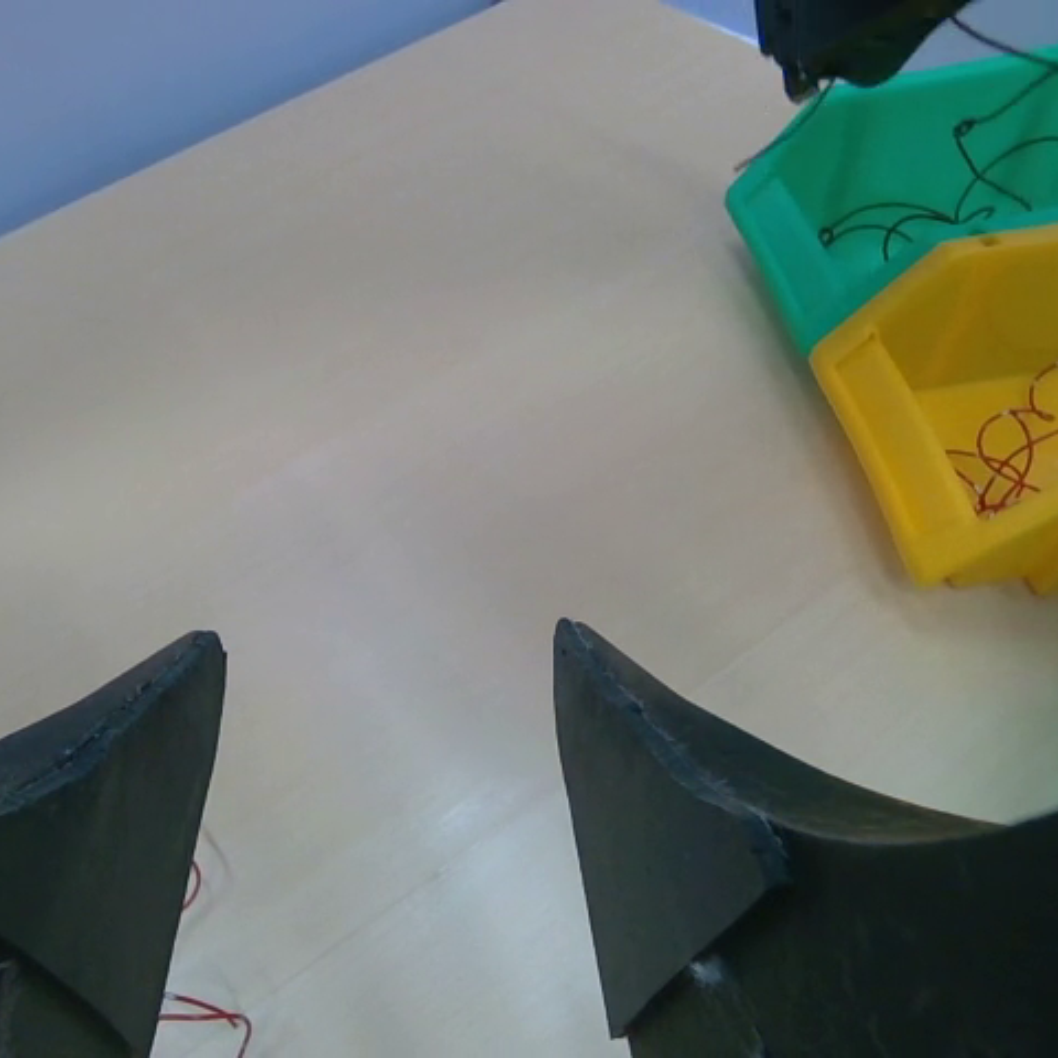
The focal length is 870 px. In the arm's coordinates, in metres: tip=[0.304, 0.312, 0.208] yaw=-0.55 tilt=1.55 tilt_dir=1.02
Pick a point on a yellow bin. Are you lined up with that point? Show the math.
Yellow bin: at (968, 384)
Going straight down, the gripper lands at: (471, 933)
Gap right in the image: about 0.235 m
Gap up in the image: about 0.213 m
Image right, in the arm's axes = (cos(yaw), sin(yaw)) = (cos(-0.55), sin(-0.55)) = (0.853, -0.523)
Image up, in the arm's axes = (-sin(yaw), cos(yaw)) = (0.523, 0.853)
Move = gap right * image right + gap up * image up = 0.235 * (0.853, -0.523) + 0.213 * (0.523, 0.853) = (0.312, 0.059) m
Target = tip + move = (0.304, 0.312) + (0.312, 0.059) = (0.616, 0.371) m
Distance to move = sqrt(0.312^2 + 0.059^2) = 0.318 m
Lined up (within 0.02 m)? 0.318 >= 0.02, so no
